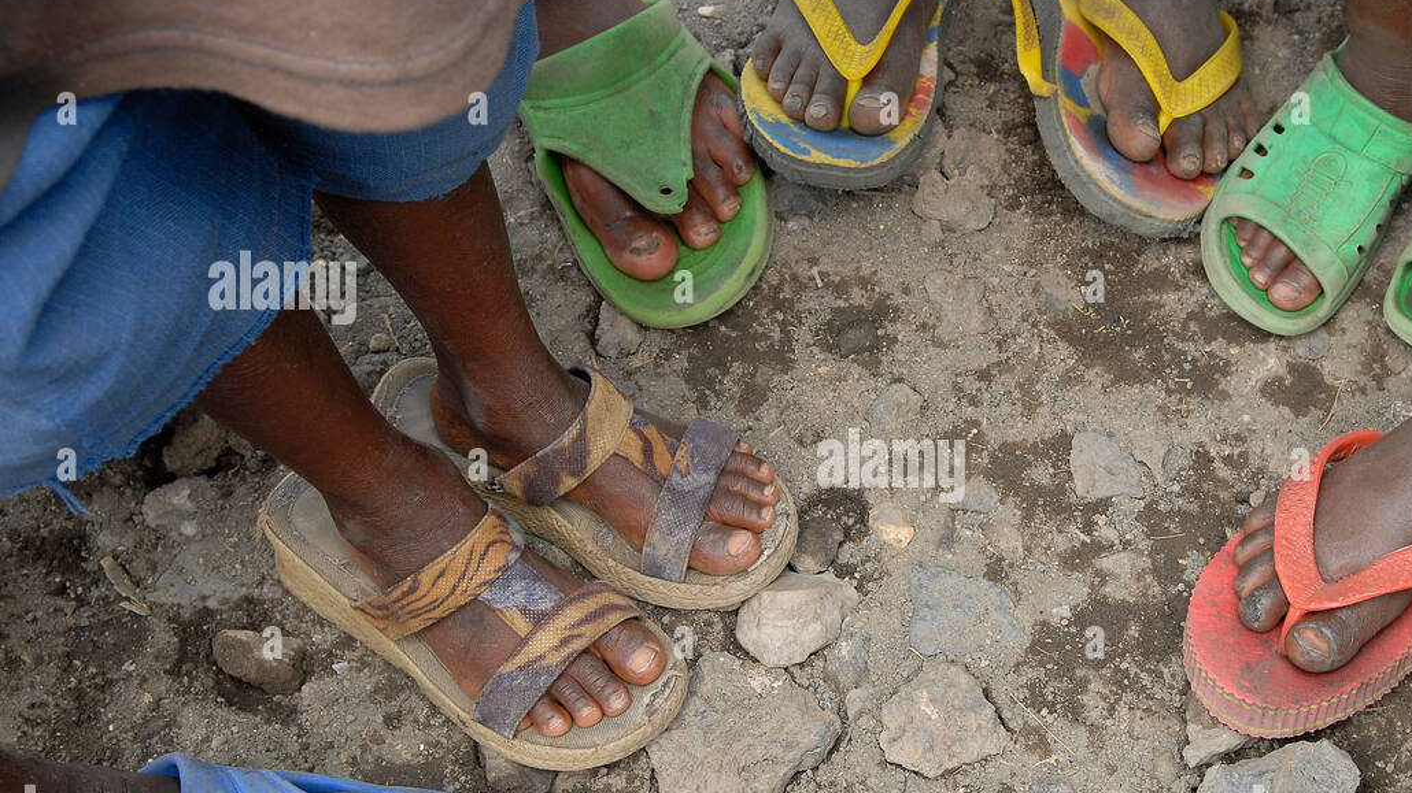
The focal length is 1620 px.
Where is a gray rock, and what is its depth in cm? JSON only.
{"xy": [738, 743], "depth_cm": 79.4}
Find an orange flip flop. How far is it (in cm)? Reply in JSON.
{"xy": [1400, 647], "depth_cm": 77.5}
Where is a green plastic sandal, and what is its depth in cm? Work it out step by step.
Location: (642, 158)
Endpoints: (595, 33), (706, 318)
Size in pixels = sqrt((706 - 595)^2 + (318 - 33)^2) = 306 px
Physical size: about 16.5 cm
Distance = focal length * physical size / size in pixels = 1620 * 16.5 / 306 = 87.4 cm
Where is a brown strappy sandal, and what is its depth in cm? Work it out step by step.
Location: (499, 593)
Endpoints: (261, 518), (666, 725)
Size in pixels = sqrt((666 - 261)^2 + (725 - 518)^2) = 455 px
Physical size: about 21.9 cm
Distance = focal length * physical size / size in pixels = 1620 * 21.9 / 455 = 78.0 cm
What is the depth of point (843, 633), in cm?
82.4
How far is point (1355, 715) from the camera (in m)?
0.79
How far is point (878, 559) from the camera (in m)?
0.84
